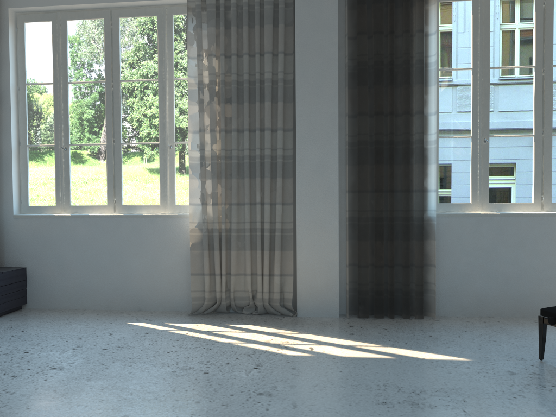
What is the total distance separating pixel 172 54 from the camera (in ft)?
15.1

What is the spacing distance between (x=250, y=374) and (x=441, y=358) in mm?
1273

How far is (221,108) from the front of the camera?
14.3 feet

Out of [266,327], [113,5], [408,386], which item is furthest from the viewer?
[113,5]

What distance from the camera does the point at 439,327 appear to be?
392 cm

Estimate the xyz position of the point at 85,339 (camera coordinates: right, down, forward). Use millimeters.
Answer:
(-1466, 948, 3668)

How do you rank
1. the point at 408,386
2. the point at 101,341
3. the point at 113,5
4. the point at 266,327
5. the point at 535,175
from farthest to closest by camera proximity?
the point at 113,5 → the point at 535,175 → the point at 266,327 → the point at 101,341 → the point at 408,386

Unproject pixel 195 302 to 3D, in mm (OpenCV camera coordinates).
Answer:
(-748, 801, 4377)

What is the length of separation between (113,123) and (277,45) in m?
1.76

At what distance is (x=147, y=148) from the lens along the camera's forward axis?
465 cm

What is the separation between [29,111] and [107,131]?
83 cm

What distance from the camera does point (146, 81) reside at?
4632mm

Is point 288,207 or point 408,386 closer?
point 408,386

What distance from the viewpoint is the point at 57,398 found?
2565 millimetres

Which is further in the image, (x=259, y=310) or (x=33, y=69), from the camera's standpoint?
(x=33, y=69)

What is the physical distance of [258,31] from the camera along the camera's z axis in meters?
4.31

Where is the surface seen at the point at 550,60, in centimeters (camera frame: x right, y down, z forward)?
(240, -135, 423)

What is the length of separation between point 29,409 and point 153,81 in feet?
10.3

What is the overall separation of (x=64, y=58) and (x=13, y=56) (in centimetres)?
50

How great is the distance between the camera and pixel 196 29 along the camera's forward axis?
172 inches

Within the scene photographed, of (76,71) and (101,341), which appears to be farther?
(76,71)

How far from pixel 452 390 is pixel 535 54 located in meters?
3.15

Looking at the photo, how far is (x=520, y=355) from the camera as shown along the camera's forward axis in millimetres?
3208
